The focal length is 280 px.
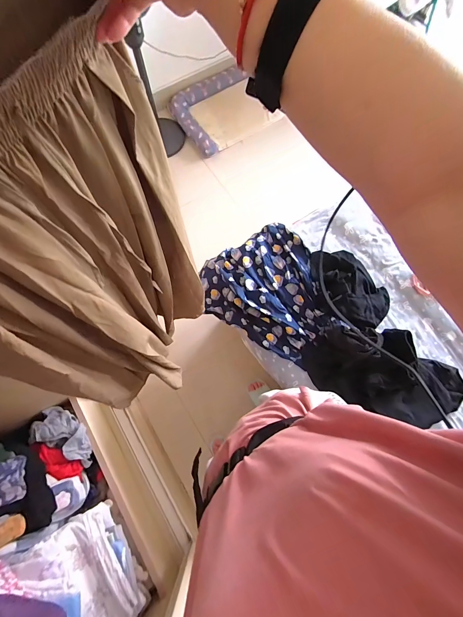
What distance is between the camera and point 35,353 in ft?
1.175

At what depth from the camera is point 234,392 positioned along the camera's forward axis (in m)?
1.332

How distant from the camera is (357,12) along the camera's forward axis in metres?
0.160

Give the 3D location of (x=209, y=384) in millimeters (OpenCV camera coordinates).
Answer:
(-102, 360, 1340)

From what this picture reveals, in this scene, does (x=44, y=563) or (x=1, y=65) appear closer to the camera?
(x=1, y=65)

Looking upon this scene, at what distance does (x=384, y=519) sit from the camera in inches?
6.87

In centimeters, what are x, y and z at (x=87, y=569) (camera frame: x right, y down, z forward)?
(-34.6, 62.9, 68.6)

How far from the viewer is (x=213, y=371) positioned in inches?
53.17

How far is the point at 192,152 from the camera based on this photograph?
5.755ft

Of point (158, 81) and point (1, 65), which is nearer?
point (1, 65)

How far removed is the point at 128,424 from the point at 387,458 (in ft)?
3.602

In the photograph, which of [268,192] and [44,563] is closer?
[44,563]

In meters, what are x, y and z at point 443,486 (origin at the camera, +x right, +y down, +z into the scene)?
(0.129, 0.108, 0.172)

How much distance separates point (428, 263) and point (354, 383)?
726 mm

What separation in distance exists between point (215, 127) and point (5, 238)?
187.2cm

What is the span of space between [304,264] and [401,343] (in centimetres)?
38.0

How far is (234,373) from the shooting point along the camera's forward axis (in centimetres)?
134.9

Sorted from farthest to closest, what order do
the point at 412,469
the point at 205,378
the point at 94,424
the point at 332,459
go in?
1. the point at 205,378
2. the point at 94,424
3. the point at 332,459
4. the point at 412,469

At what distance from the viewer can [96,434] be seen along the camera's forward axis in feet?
3.205

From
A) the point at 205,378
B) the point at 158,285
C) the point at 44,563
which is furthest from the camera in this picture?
the point at 205,378

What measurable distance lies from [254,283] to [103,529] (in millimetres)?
801

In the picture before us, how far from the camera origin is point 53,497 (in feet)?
2.583

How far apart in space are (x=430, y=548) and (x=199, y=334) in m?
1.230
